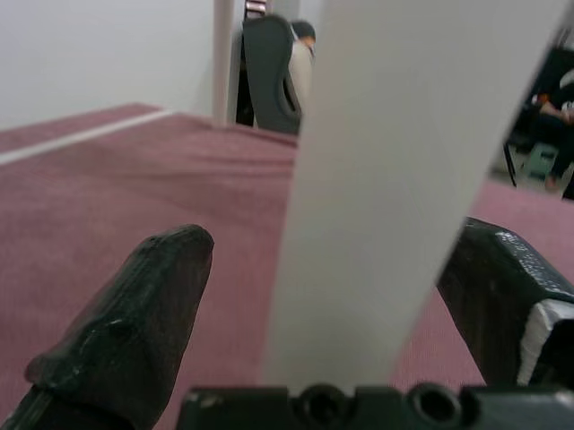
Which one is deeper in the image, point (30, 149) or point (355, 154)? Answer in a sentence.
Point (30, 149) is further.
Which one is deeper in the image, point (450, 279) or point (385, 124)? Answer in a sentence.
Point (450, 279) is further.
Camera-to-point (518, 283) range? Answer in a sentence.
The camera is 6.5 centimeters from point (518, 283).
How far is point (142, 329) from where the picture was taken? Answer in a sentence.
The depth is 6.2 centimeters.
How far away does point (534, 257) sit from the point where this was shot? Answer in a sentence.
Point (534, 257) sits about 7.1 centimeters away.
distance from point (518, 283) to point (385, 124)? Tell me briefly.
Roughly 3.8 centimeters in a straight line.
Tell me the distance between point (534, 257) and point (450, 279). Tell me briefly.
Around 1.8 centimeters.
